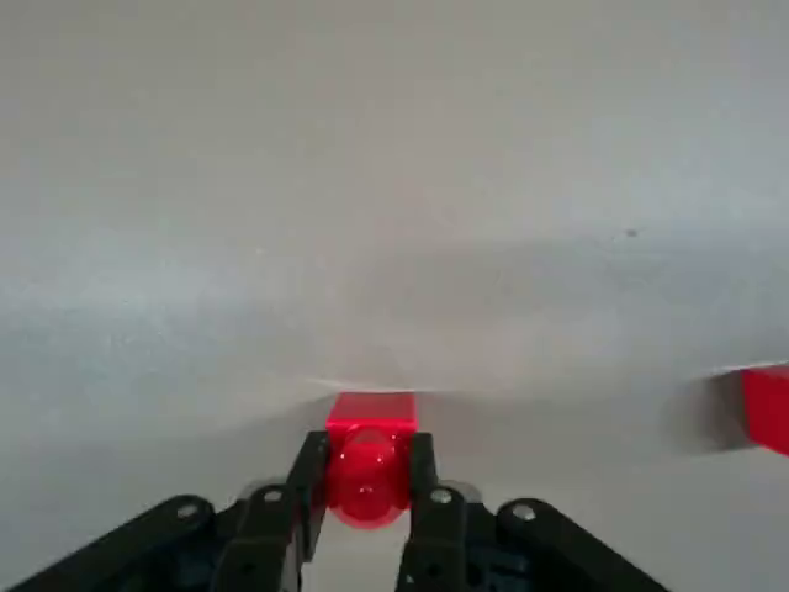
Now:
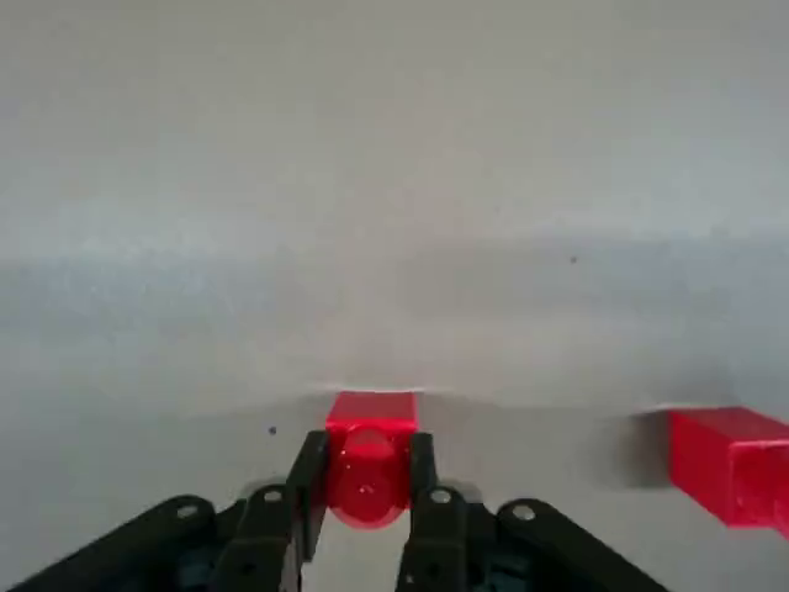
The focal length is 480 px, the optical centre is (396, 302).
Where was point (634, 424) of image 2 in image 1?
[707, 393]
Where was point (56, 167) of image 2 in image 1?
[118, 196]
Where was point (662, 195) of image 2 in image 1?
[708, 169]
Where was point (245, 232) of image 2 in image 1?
[312, 242]
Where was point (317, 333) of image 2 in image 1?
[391, 334]
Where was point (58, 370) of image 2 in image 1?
[132, 398]
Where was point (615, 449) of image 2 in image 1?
[692, 419]
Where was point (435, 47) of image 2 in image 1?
[480, 49]
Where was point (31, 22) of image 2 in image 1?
[87, 60]
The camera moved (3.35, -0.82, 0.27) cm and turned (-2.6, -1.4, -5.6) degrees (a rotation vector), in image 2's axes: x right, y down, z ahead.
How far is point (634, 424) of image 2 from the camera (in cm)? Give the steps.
Same point in image 1: (707, 393)
Lens distortion: small
Corrected for the turn = (707, 393) rotated by (2.6, 1.4, 5.6) degrees = (712, 403)
Shift in x = 712 - 634 = 78 px
Pixels from centre = 712 - 396 = 316 px
Depth = (focal length * move right - pixels from centre * move ahead) / shift = (480 * 3.35 - 316 * 0.27) / 78 = (1608 - 85.32) / 78 = 1522.68 / 78 = 19.5 cm
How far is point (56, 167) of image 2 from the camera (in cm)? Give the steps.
Same point in image 1: (118, 196)
Lens distortion: small
Corrected for the turn = (118, 196) rotated by (2.6, 1.4, 5.6) degrees = (143, 148)
Shift in x = 143 - 56 = 87 px
Pixels from centre = 143 - 396 = -253 px
Depth = (focal length * move right - pixels from centre * move ahead) / shift = (480 * 3.35 - (-253) * 0.27) / 87 = (1608 - (-68.31)) / 87 = 1676.31 / 87 = 19.3 cm
